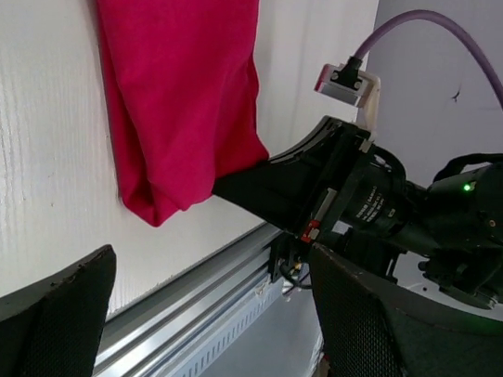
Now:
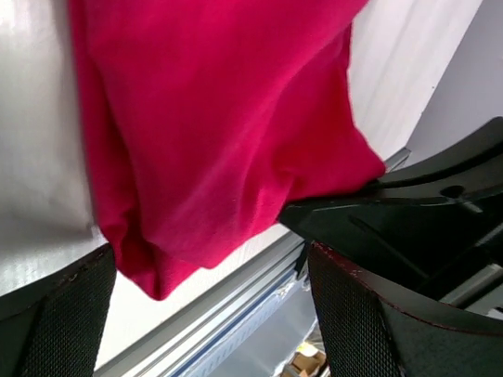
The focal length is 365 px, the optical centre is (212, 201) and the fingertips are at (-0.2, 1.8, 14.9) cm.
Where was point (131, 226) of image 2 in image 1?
[139, 179]
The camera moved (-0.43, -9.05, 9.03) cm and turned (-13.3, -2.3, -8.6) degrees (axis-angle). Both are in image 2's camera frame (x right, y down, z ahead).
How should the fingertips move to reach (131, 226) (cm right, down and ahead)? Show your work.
In image 1: (139, 179)
Lens distortion: small
With the camera's turn undone = (139, 179) rotated by (13.3, 2.3, 8.6) degrees = (162, 82)
Shift in y = 82 − 226 = -144 px
Pixels from centre = 82 − 201 = -119 px
Depth = (focal length × move down − pixels from centre × move ahead) / shift = (365 × (-9.05) − (-119) × 9.03) / (-144) = (-3303.25 − (-1074.57)) / (-144) = -2228.68 / (-144) = 15.5 cm
Right of the camera = (x − centre x) × depth / focal length = (131 − 212) × 15.5 / 365 = -3.4 cm
Down from the camera = (y − centre y) × depth / focal length = (226 − 201) × 15.5 / 365 = 1.1 cm
From the fingertips = (right, down, depth) − fingertips = (-3.4, 1.1, 15.5) − (-0.2, 1.8, 14.9) = (-3.2, -0.7, 0.6) cm
Between the fingers? maybe
